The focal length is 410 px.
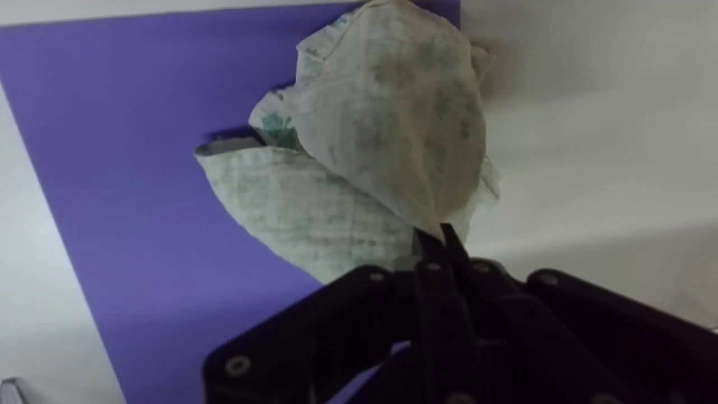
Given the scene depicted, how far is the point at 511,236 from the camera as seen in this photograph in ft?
1.04

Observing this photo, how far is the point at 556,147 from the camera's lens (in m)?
0.30

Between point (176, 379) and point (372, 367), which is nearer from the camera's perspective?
point (372, 367)

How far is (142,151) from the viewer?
242 millimetres

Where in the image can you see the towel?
(387,123)

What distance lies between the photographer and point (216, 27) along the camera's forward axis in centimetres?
22.7

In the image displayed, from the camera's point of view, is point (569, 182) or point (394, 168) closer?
point (394, 168)

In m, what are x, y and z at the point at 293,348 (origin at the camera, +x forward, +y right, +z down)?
(0.091, -0.015, 0.032)

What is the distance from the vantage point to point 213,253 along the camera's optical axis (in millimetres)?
274

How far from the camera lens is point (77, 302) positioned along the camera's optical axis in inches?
10.55

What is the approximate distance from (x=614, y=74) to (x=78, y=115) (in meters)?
0.34

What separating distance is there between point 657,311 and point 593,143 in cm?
22.8

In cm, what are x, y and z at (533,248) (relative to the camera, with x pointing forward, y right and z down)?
(32.7, 13.7, 3.5)

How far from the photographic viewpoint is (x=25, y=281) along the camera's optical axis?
0.26 metres

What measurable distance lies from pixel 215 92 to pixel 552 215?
25.7 centimetres

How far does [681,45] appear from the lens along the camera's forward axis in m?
0.29

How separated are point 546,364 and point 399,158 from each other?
0.323 ft

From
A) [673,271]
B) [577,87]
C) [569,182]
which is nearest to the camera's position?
[577,87]
